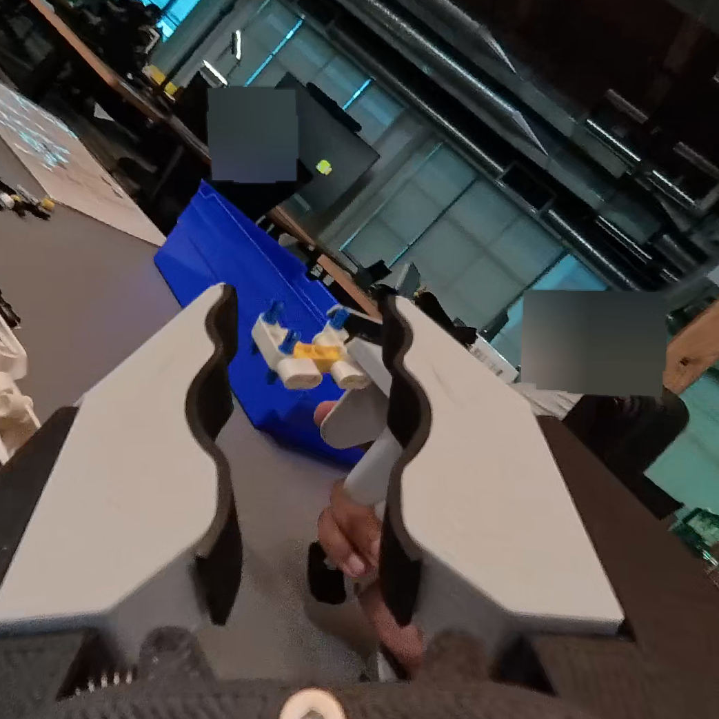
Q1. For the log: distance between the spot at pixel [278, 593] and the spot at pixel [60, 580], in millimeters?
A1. About 263 millimetres

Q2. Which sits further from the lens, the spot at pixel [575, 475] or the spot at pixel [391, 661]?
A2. The spot at pixel [391, 661]

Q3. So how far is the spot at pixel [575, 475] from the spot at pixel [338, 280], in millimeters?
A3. About 1720 millimetres

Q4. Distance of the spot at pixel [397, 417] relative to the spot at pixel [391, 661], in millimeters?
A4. About 245 millimetres

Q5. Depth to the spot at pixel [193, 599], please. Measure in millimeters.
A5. About 68 millimetres

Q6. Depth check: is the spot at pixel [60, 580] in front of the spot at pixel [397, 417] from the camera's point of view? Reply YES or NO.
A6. YES

